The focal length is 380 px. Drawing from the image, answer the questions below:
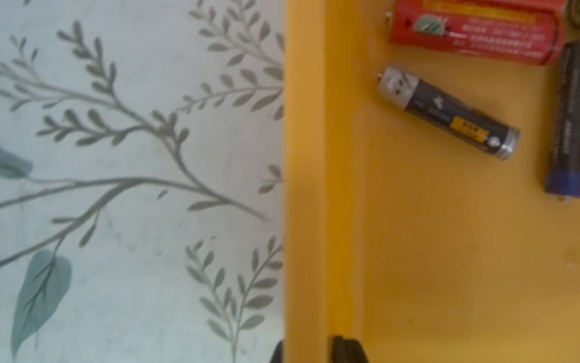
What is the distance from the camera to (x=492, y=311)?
111mm

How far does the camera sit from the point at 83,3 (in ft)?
0.410

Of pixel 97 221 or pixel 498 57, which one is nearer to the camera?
pixel 498 57

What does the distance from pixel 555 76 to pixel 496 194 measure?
0.125 feet

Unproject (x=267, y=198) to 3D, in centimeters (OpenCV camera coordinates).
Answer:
(-0.7, 0.4, 12.1)

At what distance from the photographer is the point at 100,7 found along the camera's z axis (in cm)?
12.4

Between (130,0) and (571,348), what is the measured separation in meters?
0.170

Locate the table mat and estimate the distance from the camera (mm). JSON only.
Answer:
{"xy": [17, 110], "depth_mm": 127}

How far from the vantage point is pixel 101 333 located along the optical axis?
126mm

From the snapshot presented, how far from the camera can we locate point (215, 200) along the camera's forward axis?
0.401 ft

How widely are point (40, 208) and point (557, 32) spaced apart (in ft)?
0.543

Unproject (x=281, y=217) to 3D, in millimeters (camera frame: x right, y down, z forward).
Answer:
(-2, 10, 120)

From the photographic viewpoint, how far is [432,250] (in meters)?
0.113

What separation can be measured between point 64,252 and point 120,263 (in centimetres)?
1.8

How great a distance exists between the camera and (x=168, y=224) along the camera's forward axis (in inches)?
4.87

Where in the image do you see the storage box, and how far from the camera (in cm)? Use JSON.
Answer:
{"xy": [540, 315], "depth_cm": 11.0}

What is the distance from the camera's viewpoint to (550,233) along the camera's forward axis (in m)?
0.109

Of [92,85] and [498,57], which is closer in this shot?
[498,57]
